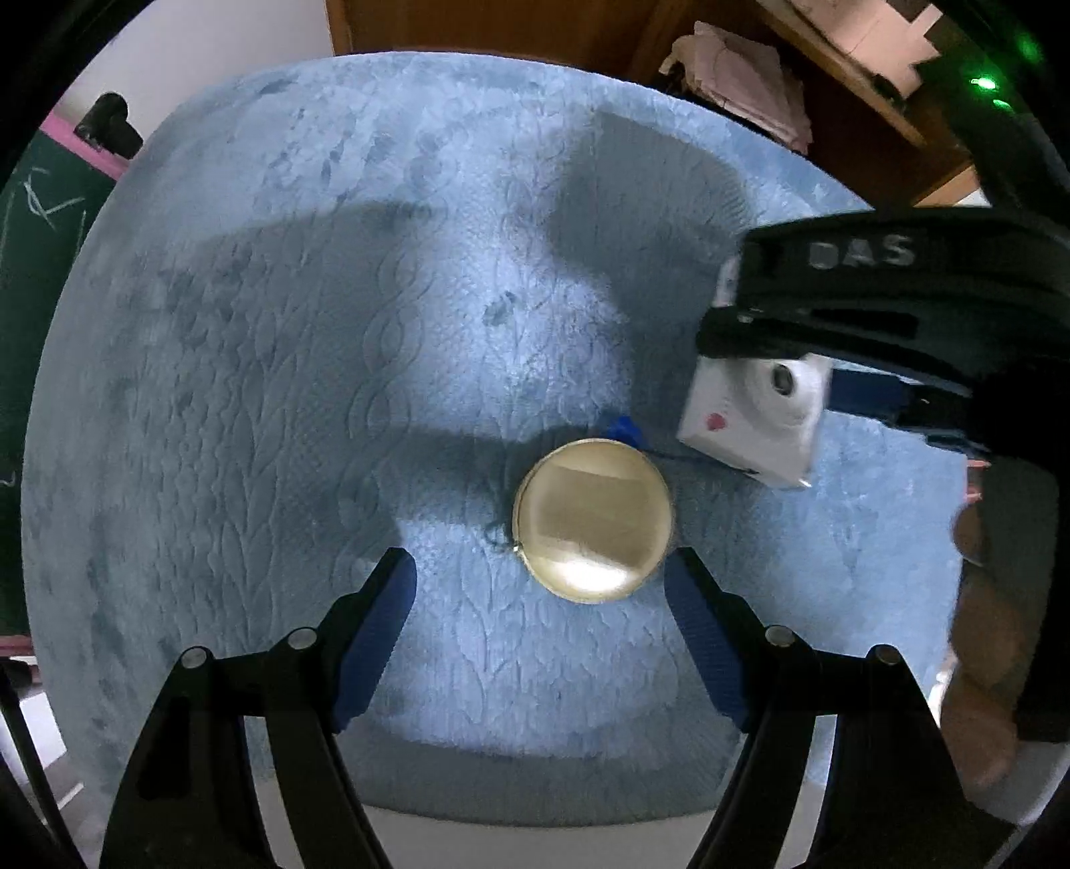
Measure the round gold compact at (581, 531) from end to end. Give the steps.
Real size: about 5.1 cm
Endpoints: (535, 577), (651, 462)
Size in pixels = sqrt((651 - 535)^2 + (577 - 462)^2) = 163 px
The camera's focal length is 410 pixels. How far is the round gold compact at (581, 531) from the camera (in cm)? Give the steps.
Distance = focal length * real size / size in pixels = 410 * 5.1 / 163 = 12.8 cm
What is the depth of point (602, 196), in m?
0.15
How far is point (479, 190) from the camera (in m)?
0.15
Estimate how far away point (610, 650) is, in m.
0.13
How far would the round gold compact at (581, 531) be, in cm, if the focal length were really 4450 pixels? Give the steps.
Distance = focal length * real size / size in pixels = 4450 * 5.1 / 163 = 139.2 cm
